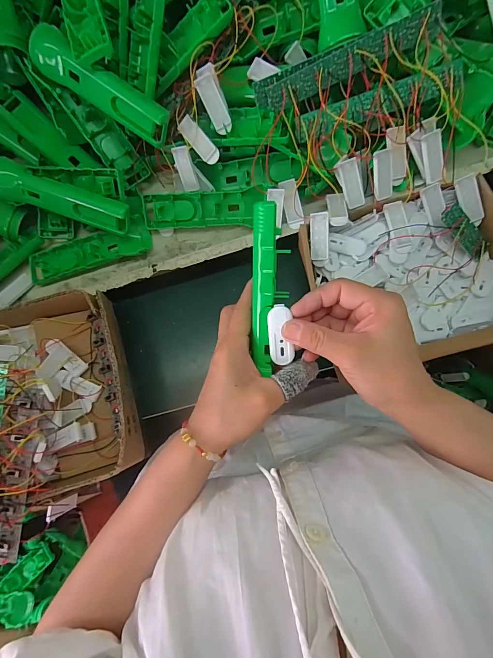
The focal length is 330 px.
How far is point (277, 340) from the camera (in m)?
0.26
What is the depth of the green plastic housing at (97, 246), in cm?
43.8
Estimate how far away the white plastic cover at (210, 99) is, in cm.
37.2
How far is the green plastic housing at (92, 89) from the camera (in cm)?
36.9
